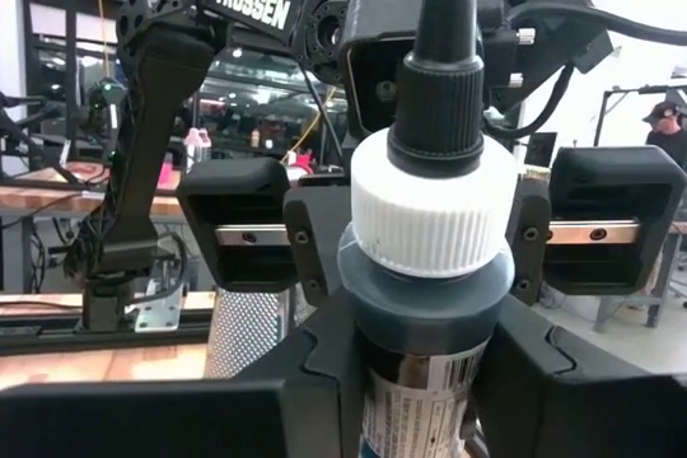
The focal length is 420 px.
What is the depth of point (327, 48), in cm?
24.9
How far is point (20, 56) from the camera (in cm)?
295.6
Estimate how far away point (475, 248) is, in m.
0.067
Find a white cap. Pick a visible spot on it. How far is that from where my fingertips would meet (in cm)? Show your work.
Where the fingertips would meet: pixel (423, 296), depth ~ 10.9 cm
White cap: pixel (430, 223), depth ~ 6.4 cm
Forward = object depth - fingertip depth = 6.4 - 10.9 = -4.5 cm
Right of the fingertips ~ -0.3 cm
Down from the fingertips ~ -1.9 cm
Distance = sqrt(forward**2 + right**2 + down**2) = sqrt((-4.5)**2 + (-0.3)**2 + (-1.9)**2) = 4.9 cm
